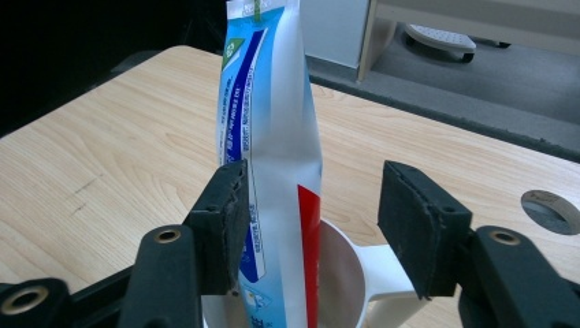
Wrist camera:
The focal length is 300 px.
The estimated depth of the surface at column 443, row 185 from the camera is 296 millimeters.
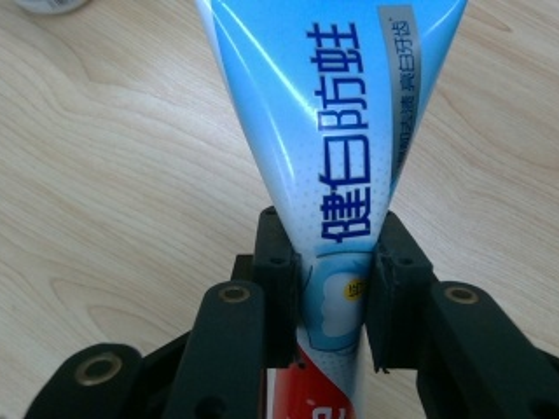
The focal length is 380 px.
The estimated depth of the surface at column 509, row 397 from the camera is 47 millimeters.
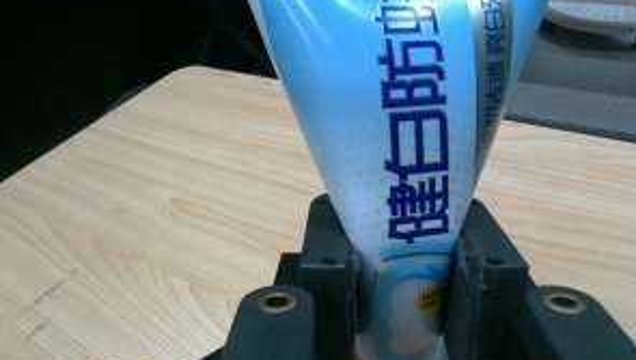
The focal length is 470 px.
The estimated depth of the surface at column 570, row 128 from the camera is 1351 millimeters.
